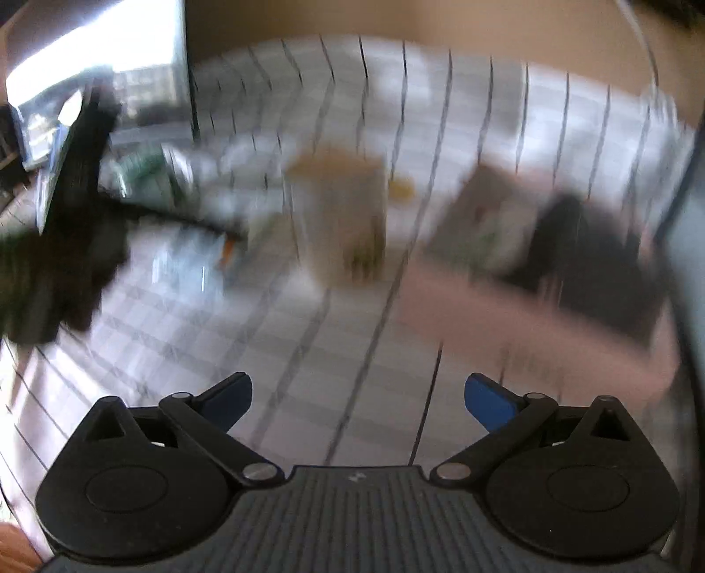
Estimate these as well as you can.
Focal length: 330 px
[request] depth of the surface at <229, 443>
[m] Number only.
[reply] 0.065
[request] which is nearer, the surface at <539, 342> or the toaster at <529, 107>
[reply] toaster not found
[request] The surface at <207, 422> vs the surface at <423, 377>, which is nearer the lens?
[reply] surface at <207, 422>
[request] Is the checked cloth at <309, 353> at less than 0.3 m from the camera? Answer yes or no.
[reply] yes
